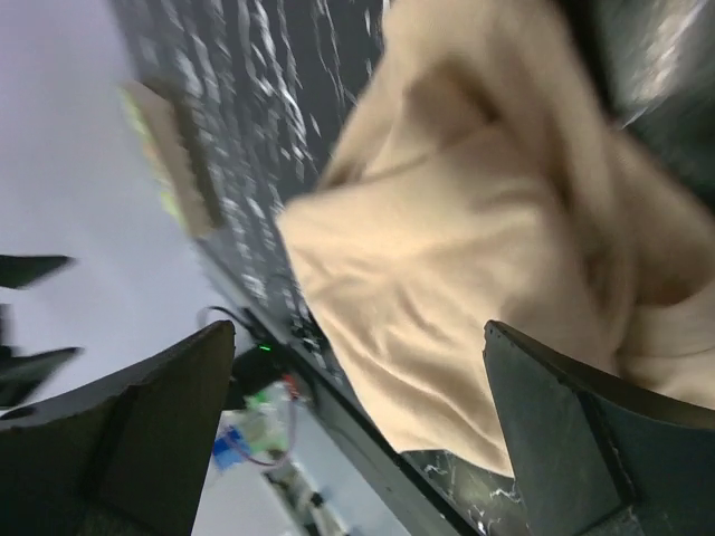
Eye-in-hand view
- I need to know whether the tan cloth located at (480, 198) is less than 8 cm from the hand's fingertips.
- Yep.
